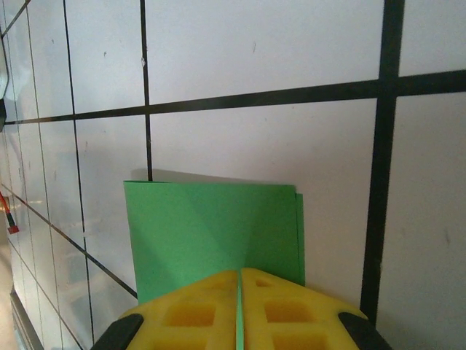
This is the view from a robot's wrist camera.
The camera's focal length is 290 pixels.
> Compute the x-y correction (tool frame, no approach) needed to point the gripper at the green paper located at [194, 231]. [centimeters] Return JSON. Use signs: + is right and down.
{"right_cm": -1.7, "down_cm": -0.4}
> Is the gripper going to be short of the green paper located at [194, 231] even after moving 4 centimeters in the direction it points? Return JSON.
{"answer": false}
